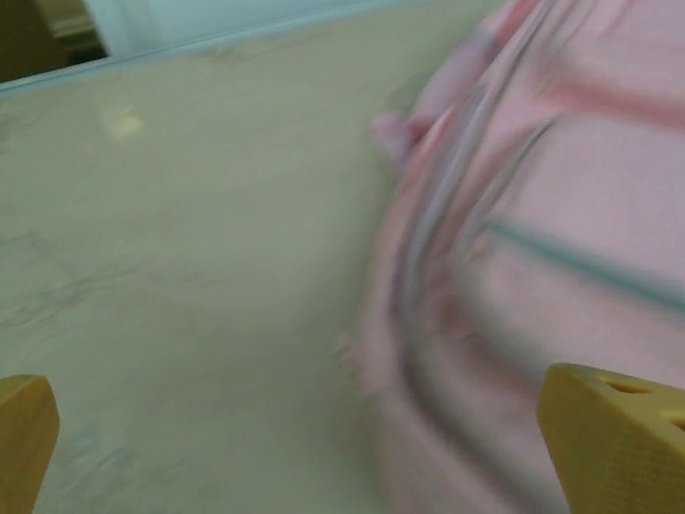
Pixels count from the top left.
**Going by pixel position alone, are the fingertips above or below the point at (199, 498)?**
Above.

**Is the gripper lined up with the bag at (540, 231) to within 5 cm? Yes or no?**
No.

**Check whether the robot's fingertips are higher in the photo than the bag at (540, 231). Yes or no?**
No.

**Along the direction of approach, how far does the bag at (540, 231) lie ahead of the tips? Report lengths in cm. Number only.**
10.3

